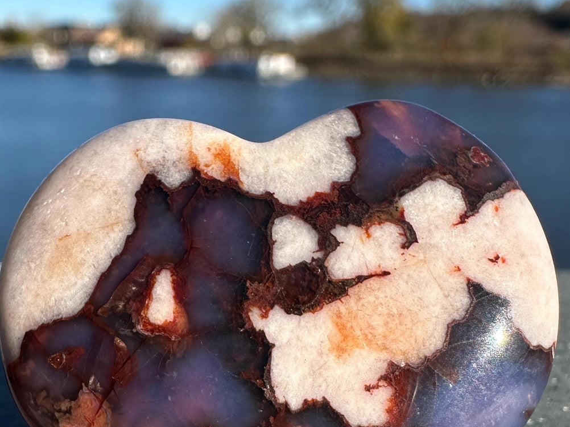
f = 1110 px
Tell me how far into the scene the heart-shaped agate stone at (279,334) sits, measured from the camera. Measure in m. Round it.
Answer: approx. 0.13 m
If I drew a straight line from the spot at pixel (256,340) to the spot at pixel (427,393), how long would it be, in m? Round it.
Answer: approx. 0.02 m
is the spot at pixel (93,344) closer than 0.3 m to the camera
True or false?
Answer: true
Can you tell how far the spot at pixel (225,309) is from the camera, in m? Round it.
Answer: approx. 0.13 m
